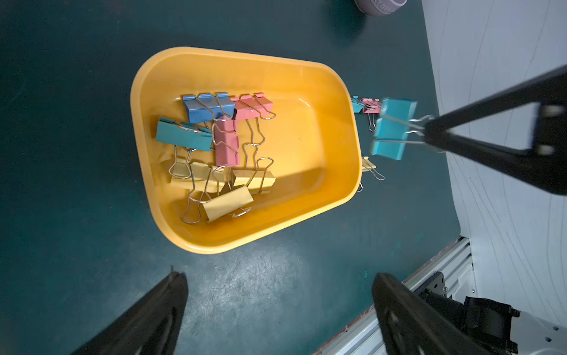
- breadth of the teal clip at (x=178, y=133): 2.2 centimeters
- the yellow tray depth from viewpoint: 29.9 centimeters
